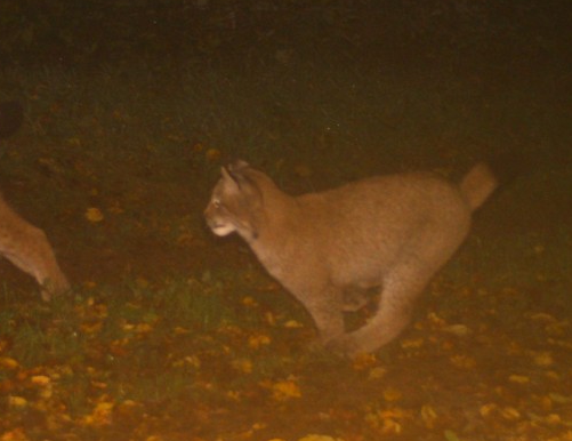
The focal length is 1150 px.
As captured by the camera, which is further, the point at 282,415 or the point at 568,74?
the point at 568,74

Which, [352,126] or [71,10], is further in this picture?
[71,10]

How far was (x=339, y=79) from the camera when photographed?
13413mm

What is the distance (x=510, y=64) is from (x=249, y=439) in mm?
10715

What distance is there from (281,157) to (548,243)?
288 cm

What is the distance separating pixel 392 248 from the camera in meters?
7.72

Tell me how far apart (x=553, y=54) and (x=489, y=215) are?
6.25m

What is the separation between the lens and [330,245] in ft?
24.7

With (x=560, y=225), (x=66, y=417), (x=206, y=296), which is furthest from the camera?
(x=560, y=225)

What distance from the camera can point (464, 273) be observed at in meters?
8.95

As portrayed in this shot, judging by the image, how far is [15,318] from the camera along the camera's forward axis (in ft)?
24.5

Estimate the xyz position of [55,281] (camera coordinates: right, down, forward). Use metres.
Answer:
(-1.58, 0.42, 7.97)

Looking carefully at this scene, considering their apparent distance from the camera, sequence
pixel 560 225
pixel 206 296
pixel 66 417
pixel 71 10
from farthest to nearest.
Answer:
pixel 71 10
pixel 560 225
pixel 206 296
pixel 66 417

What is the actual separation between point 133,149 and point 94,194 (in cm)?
95

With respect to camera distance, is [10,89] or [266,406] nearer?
[266,406]

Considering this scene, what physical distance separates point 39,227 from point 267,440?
11.6ft

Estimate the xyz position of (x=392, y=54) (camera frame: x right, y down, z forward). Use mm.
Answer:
(1413, -2195, 15372)

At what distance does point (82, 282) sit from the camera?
27.7ft

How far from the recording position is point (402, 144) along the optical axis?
40.0 ft

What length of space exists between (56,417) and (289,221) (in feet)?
6.74

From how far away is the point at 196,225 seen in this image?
970cm

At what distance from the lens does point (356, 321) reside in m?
8.24

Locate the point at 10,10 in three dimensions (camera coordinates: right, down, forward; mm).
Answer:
(-3436, -2611, 14722)
